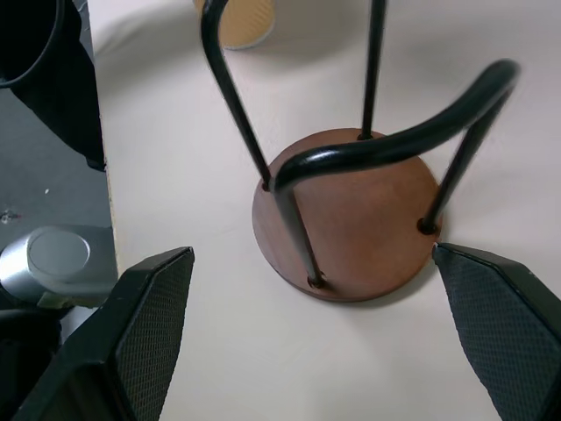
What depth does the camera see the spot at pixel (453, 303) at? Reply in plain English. I'd estimate 9.2 cm.
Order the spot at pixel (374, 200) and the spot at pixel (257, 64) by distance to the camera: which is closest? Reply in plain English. The spot at pixel (374, 200) is closest.
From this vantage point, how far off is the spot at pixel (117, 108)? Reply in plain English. Estimated at 26.6 cm.
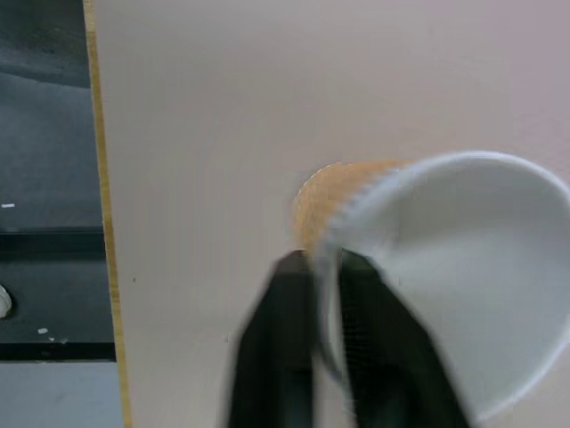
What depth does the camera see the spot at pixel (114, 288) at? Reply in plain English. I'd estimate 17.5 cm.
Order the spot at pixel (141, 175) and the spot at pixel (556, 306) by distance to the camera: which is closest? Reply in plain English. The spot at pixel (556, 306) is closest.
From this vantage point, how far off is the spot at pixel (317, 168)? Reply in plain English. Estimated at 16.7 cm.
